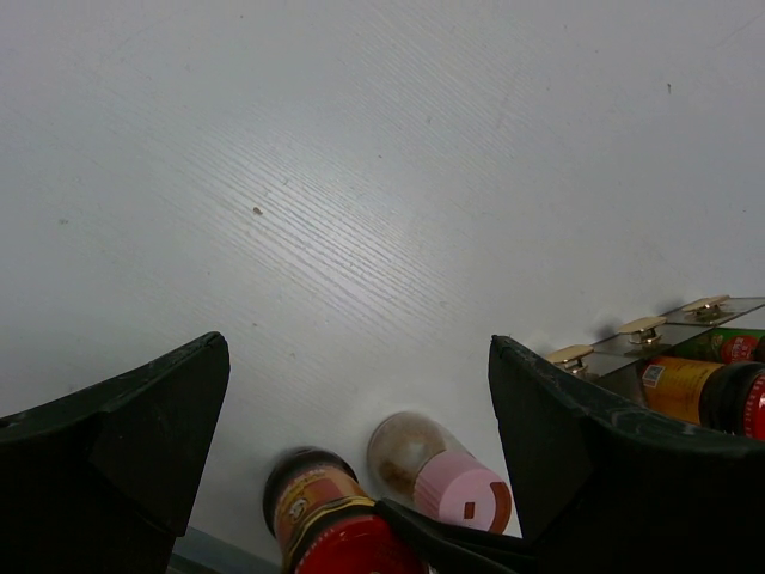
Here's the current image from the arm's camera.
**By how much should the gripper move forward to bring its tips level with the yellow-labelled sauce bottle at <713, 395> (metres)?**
0.065 m

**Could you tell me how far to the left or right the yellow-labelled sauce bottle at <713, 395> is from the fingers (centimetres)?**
23.5 cm to the right

